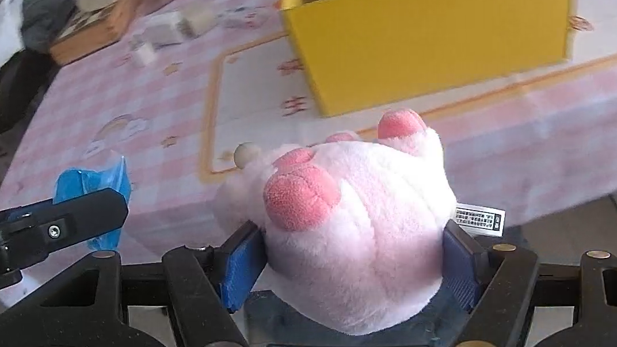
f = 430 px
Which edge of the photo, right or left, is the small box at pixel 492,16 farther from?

left

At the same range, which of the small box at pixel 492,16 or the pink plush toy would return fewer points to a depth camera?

the pink plush toy

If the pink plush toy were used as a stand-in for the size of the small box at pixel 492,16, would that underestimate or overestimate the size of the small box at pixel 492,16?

underestimate

